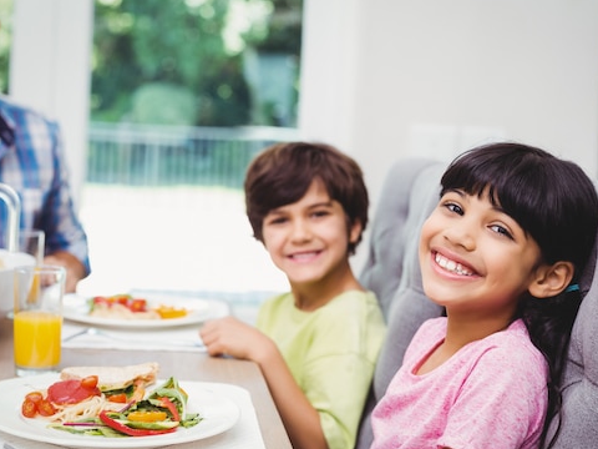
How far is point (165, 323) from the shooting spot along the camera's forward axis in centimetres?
182

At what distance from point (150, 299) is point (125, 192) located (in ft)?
4.41

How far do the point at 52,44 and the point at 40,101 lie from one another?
0.19 metres

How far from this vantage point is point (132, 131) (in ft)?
10.7

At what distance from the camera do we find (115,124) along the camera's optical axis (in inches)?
127

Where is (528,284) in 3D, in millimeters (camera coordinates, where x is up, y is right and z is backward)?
(-83, 316, -1308)

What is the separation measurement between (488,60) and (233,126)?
893 millimetres

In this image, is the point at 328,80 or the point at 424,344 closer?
the point at 424,344

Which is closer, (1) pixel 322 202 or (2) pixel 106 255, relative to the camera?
(1) pixel 322 202

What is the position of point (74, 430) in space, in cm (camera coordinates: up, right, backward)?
(-24, -26, -111)

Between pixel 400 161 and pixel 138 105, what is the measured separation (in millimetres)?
1390

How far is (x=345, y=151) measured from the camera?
3008 mm

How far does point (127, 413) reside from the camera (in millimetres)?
1139

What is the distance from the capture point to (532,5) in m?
3.02

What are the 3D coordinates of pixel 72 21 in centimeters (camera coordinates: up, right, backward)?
(64, -72, -308)

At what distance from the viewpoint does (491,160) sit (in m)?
1.33

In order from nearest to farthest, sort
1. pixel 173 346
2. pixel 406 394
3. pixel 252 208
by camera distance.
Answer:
pixel 406 394 < pixel 173 346 < pixel 252 208

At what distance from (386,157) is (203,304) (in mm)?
1121

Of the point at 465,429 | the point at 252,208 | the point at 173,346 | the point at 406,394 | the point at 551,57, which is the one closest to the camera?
the point at 465,429

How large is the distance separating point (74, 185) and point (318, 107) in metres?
0.85

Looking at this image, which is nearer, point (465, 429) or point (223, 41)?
point (465, 429)

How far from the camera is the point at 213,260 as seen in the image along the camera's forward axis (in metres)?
3.38

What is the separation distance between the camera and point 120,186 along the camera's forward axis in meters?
3.31
